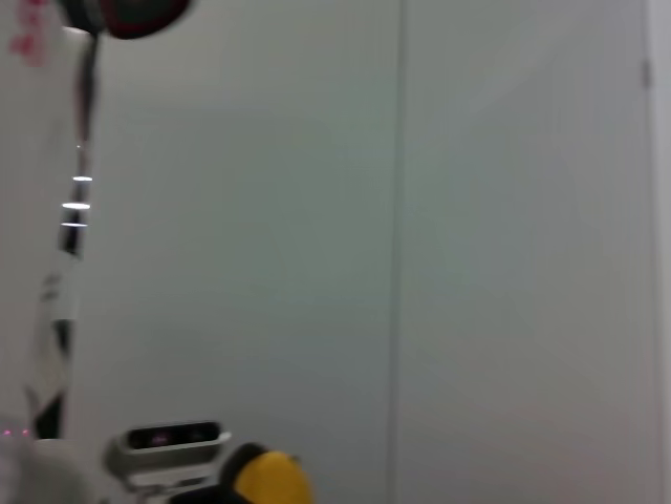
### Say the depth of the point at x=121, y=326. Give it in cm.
Approximately 75 centimeters.

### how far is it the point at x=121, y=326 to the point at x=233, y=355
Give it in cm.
The distance is about 13 centimeters.

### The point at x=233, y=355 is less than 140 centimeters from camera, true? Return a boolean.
true

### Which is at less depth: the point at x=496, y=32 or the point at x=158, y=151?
The point at x=158, y=151 is closer to the camera.

